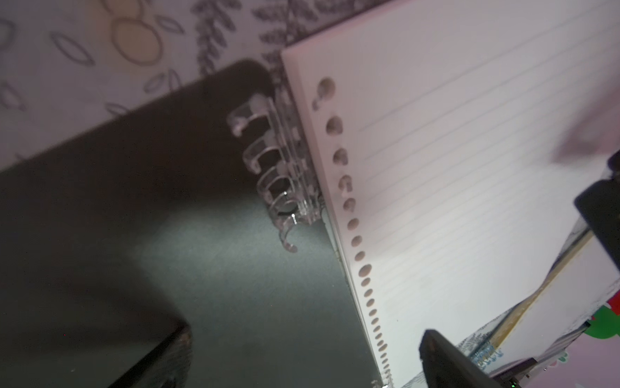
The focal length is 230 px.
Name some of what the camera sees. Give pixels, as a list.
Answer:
- clear rings (275, 175)

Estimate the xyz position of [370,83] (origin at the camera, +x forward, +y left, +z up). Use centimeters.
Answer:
(7.3, -1.8, 3.1)

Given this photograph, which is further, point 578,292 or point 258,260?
point 578,292

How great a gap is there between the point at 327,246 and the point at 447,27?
81mm

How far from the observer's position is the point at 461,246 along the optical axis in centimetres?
13.5

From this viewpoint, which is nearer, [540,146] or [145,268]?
[145,268]

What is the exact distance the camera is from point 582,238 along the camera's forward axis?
0.21m

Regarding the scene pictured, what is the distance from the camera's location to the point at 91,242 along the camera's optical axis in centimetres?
6.6

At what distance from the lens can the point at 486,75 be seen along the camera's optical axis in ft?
0.27

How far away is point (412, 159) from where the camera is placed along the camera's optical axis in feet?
0.30

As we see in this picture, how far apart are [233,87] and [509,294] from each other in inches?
10.84

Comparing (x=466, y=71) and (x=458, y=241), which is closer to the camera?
(x=466, y=71)

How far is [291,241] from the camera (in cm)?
9.1

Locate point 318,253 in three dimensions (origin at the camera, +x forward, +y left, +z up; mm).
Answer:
(99, -4, -24)

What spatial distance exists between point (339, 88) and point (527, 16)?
0.07m

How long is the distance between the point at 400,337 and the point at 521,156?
134 mm

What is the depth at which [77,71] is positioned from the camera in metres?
0.05

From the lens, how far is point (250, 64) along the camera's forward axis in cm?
6.1
